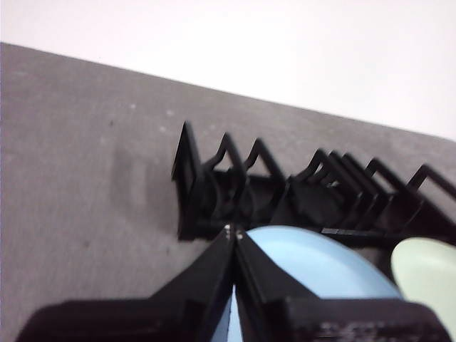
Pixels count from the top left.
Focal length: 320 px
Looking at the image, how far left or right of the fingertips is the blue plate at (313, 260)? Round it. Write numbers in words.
Right by nine centimetres
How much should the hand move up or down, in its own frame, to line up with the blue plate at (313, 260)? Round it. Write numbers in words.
Down by fifteen centimetres
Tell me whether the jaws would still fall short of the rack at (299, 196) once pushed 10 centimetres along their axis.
Yes
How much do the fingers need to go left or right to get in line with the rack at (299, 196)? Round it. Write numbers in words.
Right by nine centimetres
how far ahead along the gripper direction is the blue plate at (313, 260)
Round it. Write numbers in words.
Nineteen centimetres
